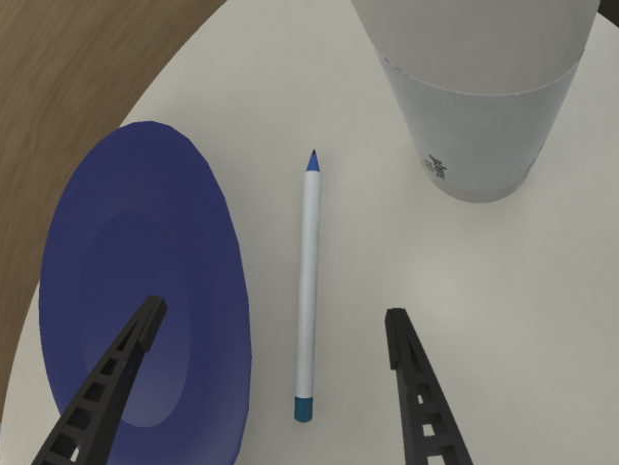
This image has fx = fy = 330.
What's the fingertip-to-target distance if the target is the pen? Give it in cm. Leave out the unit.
2
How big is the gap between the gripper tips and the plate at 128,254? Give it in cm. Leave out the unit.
13
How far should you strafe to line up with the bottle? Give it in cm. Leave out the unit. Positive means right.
4
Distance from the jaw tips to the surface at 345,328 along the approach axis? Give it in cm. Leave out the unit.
1
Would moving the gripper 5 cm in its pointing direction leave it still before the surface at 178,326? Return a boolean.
False
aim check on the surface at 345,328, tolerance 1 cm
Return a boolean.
False
